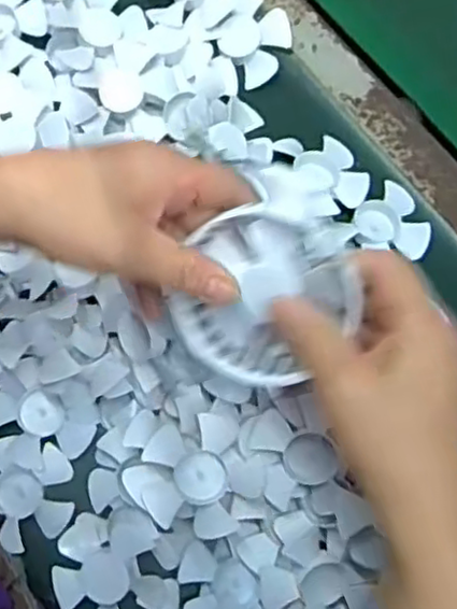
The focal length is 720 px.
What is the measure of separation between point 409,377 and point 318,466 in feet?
0.470

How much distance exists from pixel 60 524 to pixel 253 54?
356 millimetres

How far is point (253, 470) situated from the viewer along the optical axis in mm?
433

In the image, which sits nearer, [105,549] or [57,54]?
[105,549]

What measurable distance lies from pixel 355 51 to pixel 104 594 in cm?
42.4

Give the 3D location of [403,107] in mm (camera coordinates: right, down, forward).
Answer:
(127, -143, 549)

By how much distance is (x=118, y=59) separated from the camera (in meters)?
0.517

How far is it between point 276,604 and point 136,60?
375 millimetres

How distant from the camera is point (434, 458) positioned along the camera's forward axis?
30.0 cm

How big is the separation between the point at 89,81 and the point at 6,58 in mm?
67

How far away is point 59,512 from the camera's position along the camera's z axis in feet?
1.474

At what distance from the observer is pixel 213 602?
1.441 ft

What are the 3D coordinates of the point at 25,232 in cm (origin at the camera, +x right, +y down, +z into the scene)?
(-9.0, -3.1, 31.3)

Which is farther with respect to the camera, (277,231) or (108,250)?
(277,231)

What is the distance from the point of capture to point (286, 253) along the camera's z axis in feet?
1.163

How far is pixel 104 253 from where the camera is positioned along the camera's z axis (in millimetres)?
320

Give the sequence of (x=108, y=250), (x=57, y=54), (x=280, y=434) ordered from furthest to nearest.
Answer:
(x=57, y=54) → (x=280, y=434) → (x=108, y=250)

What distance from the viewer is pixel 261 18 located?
1.770ft

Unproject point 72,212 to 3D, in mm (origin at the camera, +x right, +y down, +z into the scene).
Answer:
(-68, -40, 314)

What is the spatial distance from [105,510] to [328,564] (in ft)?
0.468

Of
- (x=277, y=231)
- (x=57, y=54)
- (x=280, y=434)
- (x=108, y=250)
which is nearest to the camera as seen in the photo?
(x=108, y=250)

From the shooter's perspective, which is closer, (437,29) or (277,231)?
(277,231)

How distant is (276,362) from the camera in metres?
0.374
